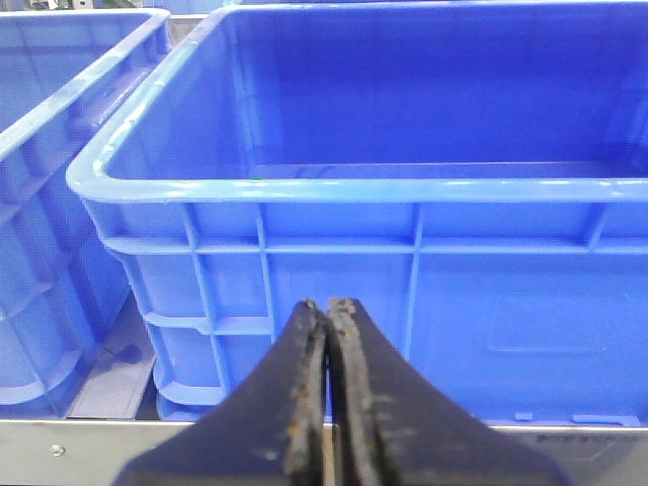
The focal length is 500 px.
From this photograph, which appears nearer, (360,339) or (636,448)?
(360,339)

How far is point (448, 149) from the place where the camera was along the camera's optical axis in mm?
501

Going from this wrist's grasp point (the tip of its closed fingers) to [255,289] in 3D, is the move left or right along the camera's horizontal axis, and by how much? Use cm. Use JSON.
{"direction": "left", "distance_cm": 3.1}

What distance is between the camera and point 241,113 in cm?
47.0

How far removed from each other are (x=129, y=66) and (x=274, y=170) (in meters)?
0.184

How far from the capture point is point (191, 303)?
0.235 m

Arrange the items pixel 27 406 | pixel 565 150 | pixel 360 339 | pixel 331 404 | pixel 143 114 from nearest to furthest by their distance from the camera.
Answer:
1. pixel 360 339
2. pixel 331 404
3. pixel 143 114
4. pixel 27 406
5. pixel 565 150

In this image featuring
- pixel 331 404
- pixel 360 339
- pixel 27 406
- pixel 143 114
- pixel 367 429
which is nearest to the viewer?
pixel 367 429

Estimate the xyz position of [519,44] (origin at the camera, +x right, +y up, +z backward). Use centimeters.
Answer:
(17.2, 15.7, -44.3)

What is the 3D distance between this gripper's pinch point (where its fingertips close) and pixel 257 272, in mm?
109

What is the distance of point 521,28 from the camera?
0.436 m

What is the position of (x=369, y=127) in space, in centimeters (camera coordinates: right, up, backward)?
(4.4, 9.4, -48.9)

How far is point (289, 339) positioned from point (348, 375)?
0.015 m

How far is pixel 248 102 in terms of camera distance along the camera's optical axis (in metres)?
0.474

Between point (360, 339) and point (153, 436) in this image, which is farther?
point (153, 436)

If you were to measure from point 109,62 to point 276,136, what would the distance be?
0.642ft

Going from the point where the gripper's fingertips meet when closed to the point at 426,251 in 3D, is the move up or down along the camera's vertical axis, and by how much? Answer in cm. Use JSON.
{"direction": "up", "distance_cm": 2.1}

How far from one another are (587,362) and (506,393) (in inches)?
1.70

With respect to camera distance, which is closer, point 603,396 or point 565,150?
point 603,396

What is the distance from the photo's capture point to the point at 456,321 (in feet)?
0.774

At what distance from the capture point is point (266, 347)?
0.818ft

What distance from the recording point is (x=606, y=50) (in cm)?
44.5

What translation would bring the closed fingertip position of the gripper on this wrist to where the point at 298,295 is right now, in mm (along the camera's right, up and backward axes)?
(-12, 0, -113)

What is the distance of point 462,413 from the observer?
68mm

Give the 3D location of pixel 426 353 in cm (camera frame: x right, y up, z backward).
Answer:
(5.1, -6.6, -25.0)

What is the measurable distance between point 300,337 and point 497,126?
0.446m

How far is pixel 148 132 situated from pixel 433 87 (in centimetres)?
29.2
